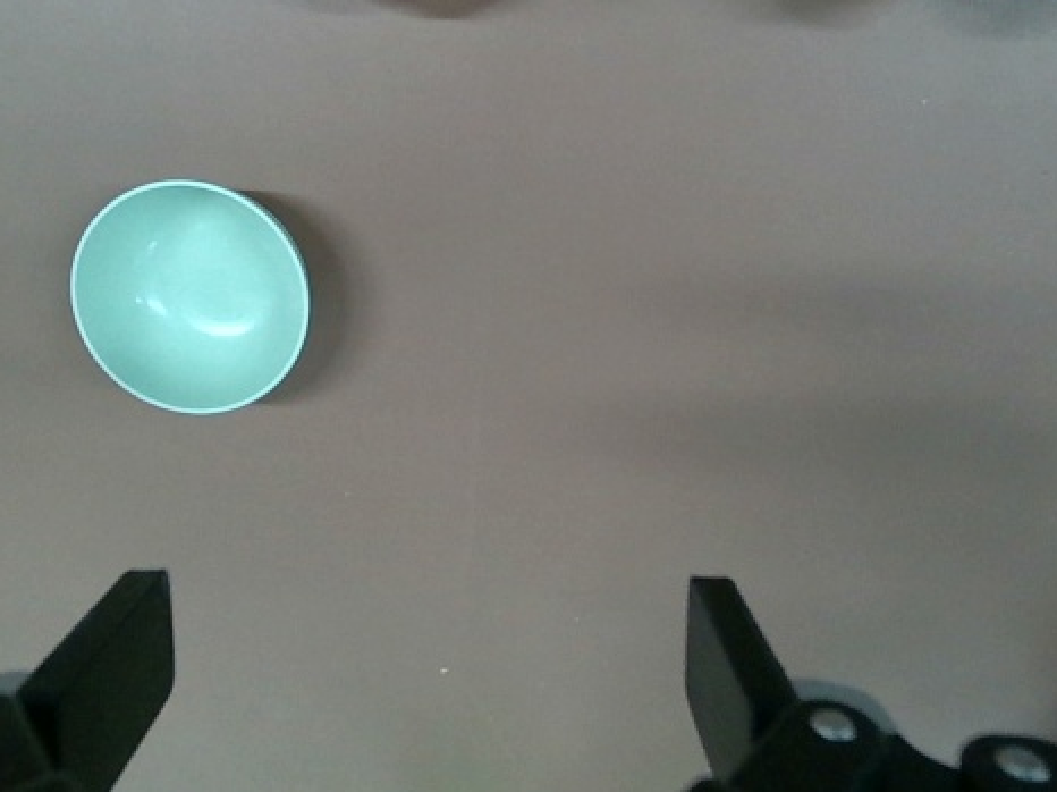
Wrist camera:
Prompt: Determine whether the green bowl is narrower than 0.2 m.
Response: yes

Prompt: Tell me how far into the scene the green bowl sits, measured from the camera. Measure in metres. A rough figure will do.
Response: Around 0.54 m.

